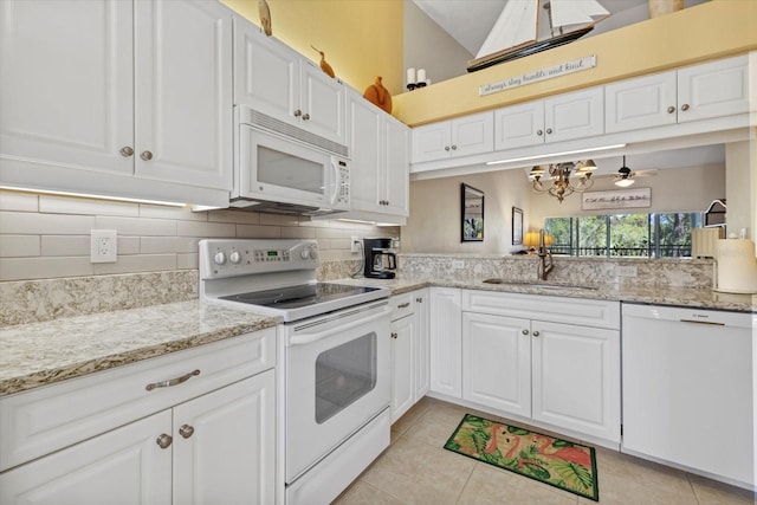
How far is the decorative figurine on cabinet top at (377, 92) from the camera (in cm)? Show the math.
Endpoints: (364, 91), (391, 112)
True size ≈ 26.3 cm
Size in the image = sqrt((391 - 364)^2 + (112 - 91)^2) = 34 px
Focal length ≈ 340 px
Depth = focal length * true size / size in the image = 340 * 26.3 / 34 = 263.0 cm
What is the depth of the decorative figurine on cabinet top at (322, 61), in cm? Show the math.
Endpoints: (315, 47), (331, 78)
True size ≈ 21.9 cm
Size in the image = sqrt((331 - 315)^2 + (78 - 47)^2) = 35 px
Depth = focal length * true size / size in the image = 340 * 21.9 / 35 = 212.7 cm
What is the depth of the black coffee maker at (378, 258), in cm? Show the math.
Endpoints: (380, 237), (380, 279)
True size ≈ 31.6 cm
Size in the image = 279 - 237 = 42 px
Depth = focal length * true size / size in the image = 340 * 31.6 / 42 = 255.8 cm
